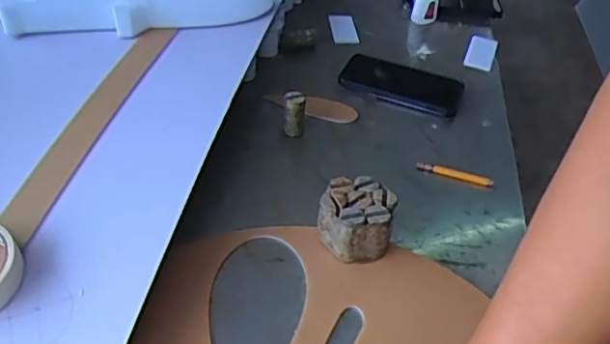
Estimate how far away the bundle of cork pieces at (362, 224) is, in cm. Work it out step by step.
Opposite edges: (360, 175), (360, 262)
Real size across the line of sight ≈ 8.6 cm
Size in pixels = 262 - 175 = 87 px
Focal length ≈ 580 px
Distance = focal length · real size / size in pixels = 580 · 8.6 / 87 = 57.3 cm
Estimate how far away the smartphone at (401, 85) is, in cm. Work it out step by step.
Opposite edges: (342, 69), (459, 102)
Real size across the line of sight ≈ 16.7 cm
Size in pixels = √((459 - 342)² + (102 - 69)²) = 122 px
Distance = focal length · real size / size in pixels = 580 · 16.7 / 122 = 79.4 cm
